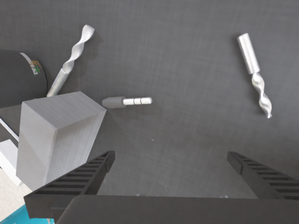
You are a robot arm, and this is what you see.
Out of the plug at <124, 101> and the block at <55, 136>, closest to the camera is the block.
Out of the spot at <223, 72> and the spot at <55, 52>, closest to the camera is the spot at <223, 72>.
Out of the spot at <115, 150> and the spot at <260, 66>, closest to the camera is the spot at <260, 66>.
